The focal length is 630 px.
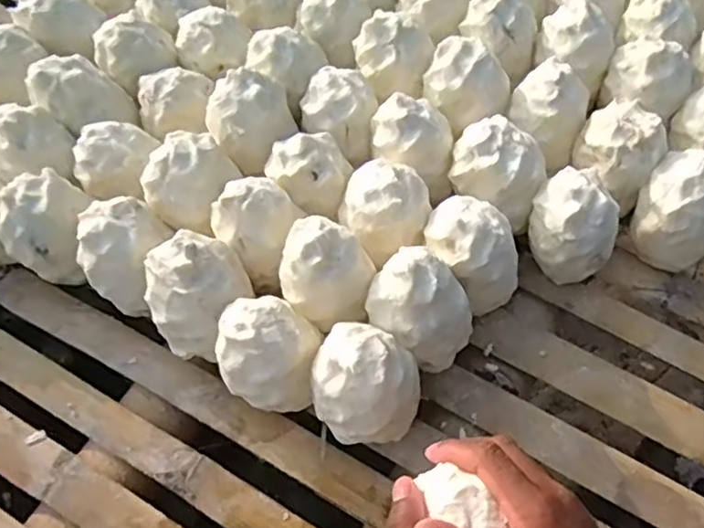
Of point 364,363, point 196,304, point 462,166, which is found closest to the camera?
point 364,363

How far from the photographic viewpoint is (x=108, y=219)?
1.807 feet

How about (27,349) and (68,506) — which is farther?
(27,349)

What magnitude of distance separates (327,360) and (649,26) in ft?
1.577

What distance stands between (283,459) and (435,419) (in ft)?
0.458

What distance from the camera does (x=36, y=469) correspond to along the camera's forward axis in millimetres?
568

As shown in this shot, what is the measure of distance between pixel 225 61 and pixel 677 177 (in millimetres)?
453

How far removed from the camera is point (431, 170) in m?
0.607

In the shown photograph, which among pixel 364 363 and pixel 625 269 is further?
pixel 625 269

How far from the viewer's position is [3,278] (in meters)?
0.656

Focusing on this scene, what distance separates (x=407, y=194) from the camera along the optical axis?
0.556m

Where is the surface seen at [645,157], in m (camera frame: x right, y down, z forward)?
(0.269, -0.098, 0.562)

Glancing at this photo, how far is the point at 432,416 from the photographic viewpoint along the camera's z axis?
0.576 m

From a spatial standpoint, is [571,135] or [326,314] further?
[571,135]

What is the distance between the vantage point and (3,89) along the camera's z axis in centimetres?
65.8

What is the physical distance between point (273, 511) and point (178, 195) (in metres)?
0.288

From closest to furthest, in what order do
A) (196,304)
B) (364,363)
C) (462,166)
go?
(364,363) → (196,304) → (462,166)

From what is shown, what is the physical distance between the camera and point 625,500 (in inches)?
20.72

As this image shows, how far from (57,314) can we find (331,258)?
0.966 feet

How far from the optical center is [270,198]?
1.800 feet

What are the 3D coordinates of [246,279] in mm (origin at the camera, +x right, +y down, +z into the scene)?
(-92, 13, 568)

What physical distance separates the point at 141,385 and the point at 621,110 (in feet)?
1.674

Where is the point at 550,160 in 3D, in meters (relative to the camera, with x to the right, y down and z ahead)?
(0.197, -0.103, 0.616)
